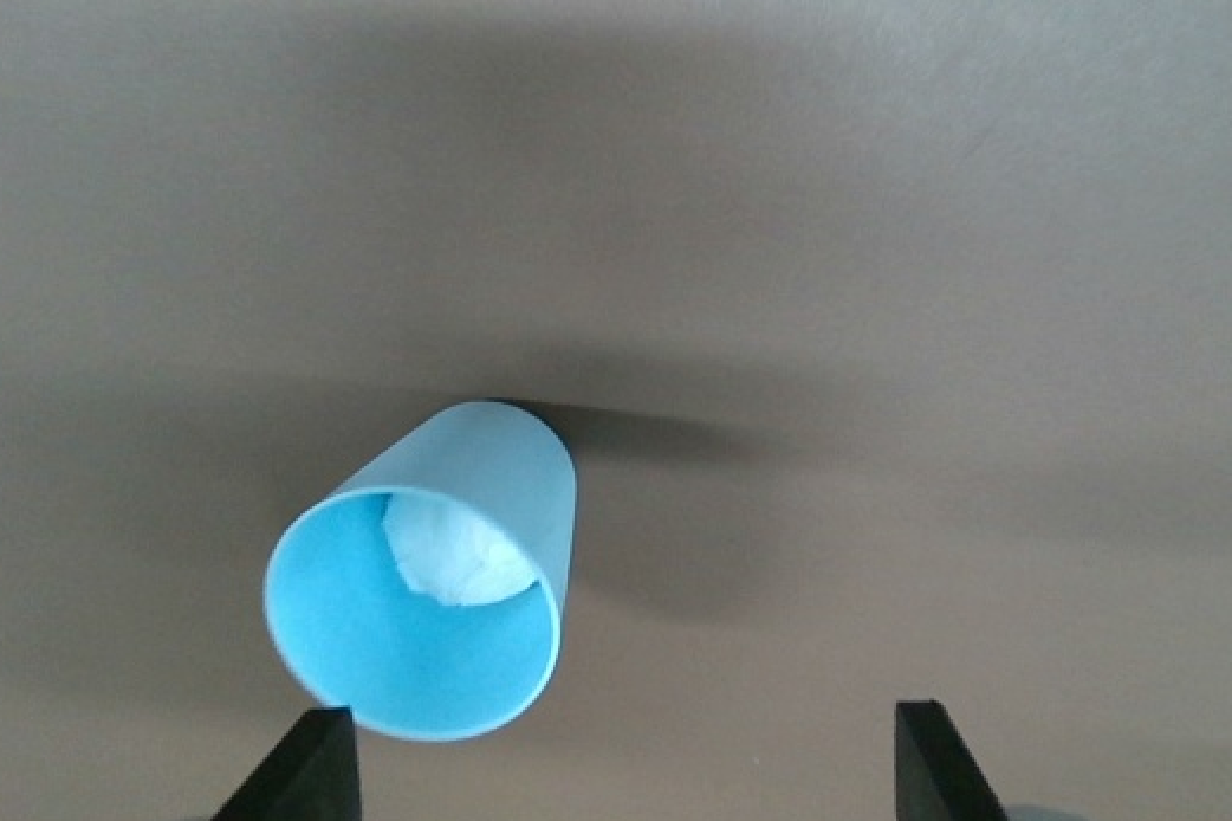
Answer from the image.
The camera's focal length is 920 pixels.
Does the blue cup at (424, 668) measure wider than 2 inches across? True or false? true
I'd like the distance from the camera to the blue cup at (424, 668). In this image, the depth of the blue cup at (424, 668) is roughly 10.7 inches.
